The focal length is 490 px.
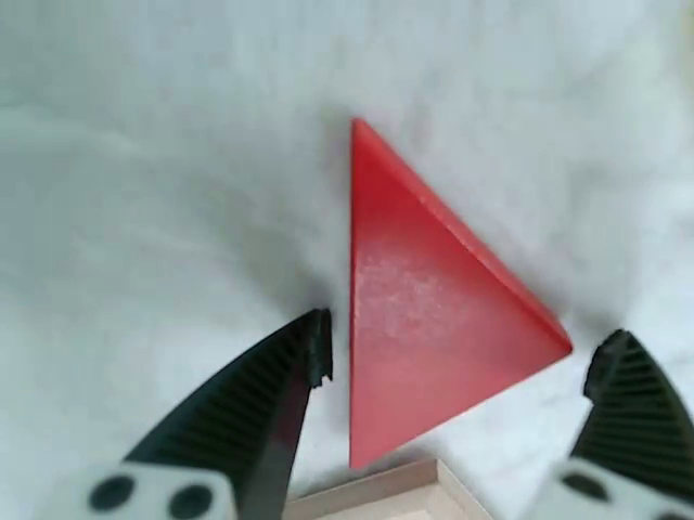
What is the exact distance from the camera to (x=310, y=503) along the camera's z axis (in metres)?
0.157

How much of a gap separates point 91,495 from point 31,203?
2.72 inches

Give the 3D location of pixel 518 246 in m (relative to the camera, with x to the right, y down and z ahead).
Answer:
(0.035, -0.003, 0.106)

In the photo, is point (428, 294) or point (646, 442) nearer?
point (646, 442)

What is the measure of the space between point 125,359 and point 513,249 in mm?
106

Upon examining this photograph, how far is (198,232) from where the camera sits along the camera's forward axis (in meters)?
0.111

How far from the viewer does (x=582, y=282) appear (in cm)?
11.1

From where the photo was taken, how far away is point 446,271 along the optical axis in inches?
4.22

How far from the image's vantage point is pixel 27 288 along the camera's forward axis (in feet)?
0.403

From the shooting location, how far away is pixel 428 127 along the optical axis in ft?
0.305

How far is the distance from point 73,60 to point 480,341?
103 mm

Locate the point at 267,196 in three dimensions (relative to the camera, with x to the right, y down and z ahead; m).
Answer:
(-0.020, -0.014, 0.105)

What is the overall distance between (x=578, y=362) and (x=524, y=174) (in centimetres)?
5.6

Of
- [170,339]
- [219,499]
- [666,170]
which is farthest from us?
[170,339]

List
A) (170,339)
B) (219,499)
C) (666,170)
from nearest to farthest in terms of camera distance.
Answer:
(219,499), (666,170), (170,339)

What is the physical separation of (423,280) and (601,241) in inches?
1.51

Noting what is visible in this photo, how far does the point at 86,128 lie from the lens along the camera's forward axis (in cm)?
9.9

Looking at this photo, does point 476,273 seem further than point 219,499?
Yes

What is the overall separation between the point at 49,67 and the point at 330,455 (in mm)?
125

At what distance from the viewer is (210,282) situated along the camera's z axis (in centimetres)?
11.9

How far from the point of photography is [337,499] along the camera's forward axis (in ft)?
0.504

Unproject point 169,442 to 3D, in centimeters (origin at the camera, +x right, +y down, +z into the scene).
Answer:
(-3.2, 3.1, 8.4)

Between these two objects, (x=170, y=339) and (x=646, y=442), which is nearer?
(x=646, y=442)
